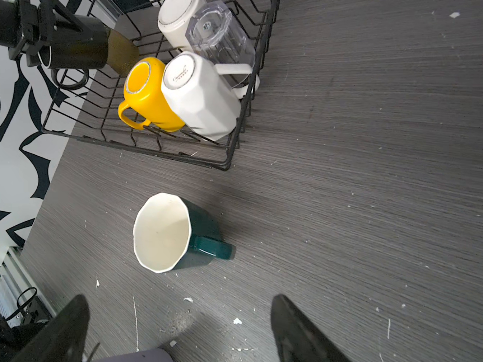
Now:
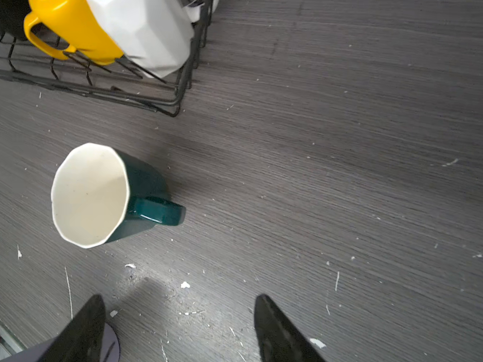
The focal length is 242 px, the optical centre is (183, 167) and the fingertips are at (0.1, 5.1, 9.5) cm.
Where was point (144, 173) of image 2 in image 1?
[203, 216]
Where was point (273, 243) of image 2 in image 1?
[320, 286]
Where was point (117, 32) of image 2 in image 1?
[183, 113]
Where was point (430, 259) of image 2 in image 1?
out of view
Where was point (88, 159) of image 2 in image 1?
[160, 205]
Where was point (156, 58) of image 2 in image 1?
[211, 128]
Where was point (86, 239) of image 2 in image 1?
[157, 266]
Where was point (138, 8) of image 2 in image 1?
[199, 98]
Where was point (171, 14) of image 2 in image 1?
[223, 98]
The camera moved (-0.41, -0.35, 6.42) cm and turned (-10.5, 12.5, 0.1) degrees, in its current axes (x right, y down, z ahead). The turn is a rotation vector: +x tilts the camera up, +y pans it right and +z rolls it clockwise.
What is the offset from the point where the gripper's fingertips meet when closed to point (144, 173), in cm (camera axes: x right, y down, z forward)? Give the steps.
In image 1: (203, 216)
Lens distortion: small
With the camera's turn undone = (203, 216) rotated by (10.5, -12.5, -0.1) degrees = (150, 171)
Parallax in x = 150 - 144 = 6 px, too small to triangulate
Depth ≈ 23.2 cm
Right of the camera = (x - centre x) * depth / focal length = (144 - 183) * 23.2 / 242 = -3.7 cm
Down from the camera = (y - centre y) * depth / focal length = (173 - 167) * 23.2 / 242 = 0.6 cm
Offset = (right, down, depth) - fingertips = (-3.7, 0.6, 23.2) - (0.1, 5.1, 9.5) = (-3.8, -4.5, 13.7) cm
Between the fingers? no
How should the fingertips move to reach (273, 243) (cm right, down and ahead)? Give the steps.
In image 1: (320, 286)
Lens distortion: small
With the camera's turn undone = (320, 286) rotated by (10.5, -12.5, -0.1) degrees = (251, 227)
Parallax in x = 251 - 273 = -22 px
Pixels from centre = 251 - 183 = 68 px
Depth = (focal length * move right - pixels from centre * move ahead) / parallax = (242 * (-0.41) - 68 * 6.42) / (-22) = (-99.22 - 436.56) / (-22) = -535.78 / (-22) = 24.4 cm
Right of the camera ≈ 9.2 cm
Down from the camera ≈ 7.1 cm
Offset = (right, down, depth) - fingertips = (9.2, 7.1, 24.4) - (0.1, 5.1, 9.5) = (9.1, 2.0, 14.9) cm
Between the fingers? no
